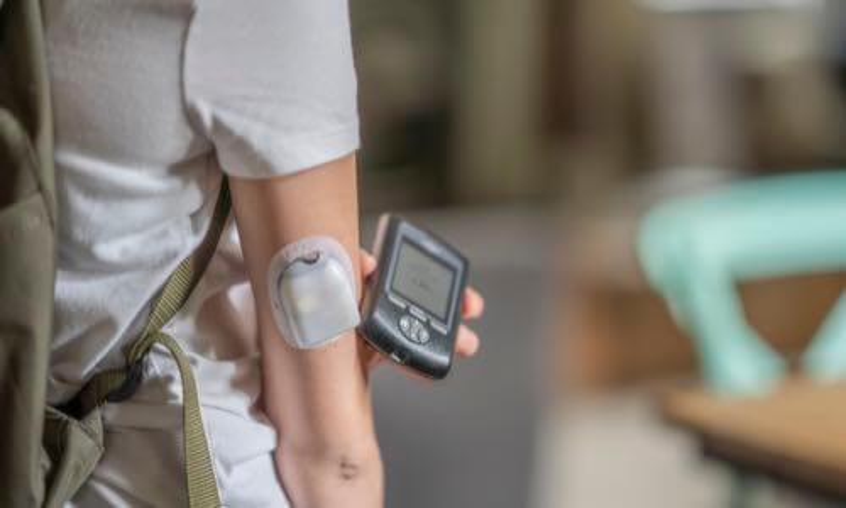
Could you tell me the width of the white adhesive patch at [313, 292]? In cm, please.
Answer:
5.8 centimeters
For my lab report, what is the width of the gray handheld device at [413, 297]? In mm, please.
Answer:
57 millimeters, roughly.
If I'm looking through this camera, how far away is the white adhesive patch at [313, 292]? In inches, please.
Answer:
I'd estimate 40.7 inches.
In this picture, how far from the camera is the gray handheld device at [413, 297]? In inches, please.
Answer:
44.3 inches from the camera.
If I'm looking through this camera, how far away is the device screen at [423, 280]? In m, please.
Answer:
Its depth is about 1.153 meters.
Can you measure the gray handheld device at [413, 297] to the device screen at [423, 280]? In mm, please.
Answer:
roughly 30 millimeters
